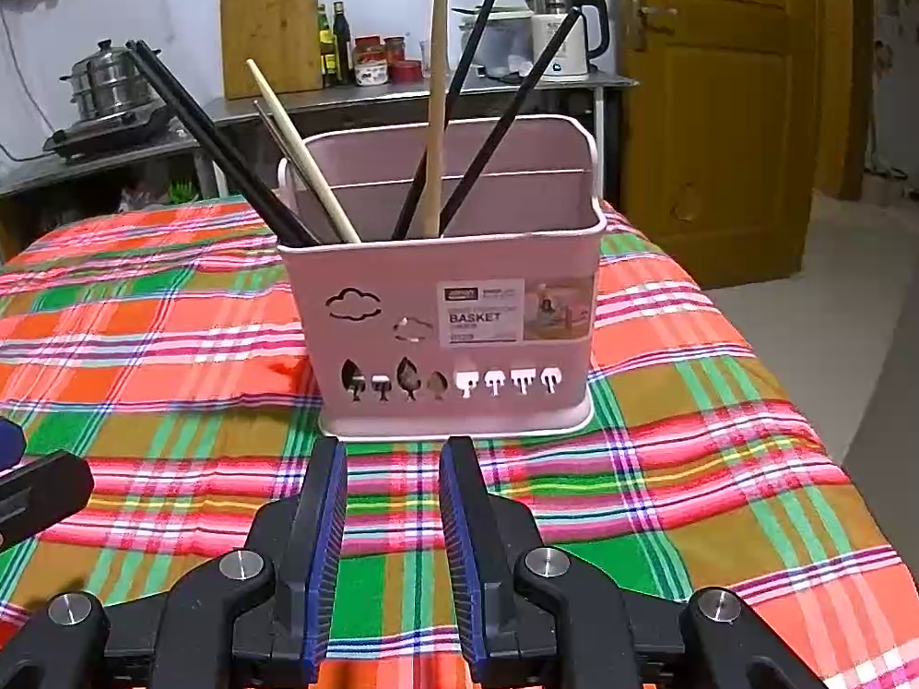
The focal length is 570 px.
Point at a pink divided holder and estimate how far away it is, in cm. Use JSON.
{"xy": [465, 332], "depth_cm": 25.6}
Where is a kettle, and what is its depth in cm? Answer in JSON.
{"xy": [547, 7], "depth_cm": 123.5}
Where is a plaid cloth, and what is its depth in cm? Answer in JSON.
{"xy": [143, 345], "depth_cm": 40.0}
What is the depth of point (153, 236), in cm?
63.8
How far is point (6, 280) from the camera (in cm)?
55.9
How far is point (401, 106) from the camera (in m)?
1.64
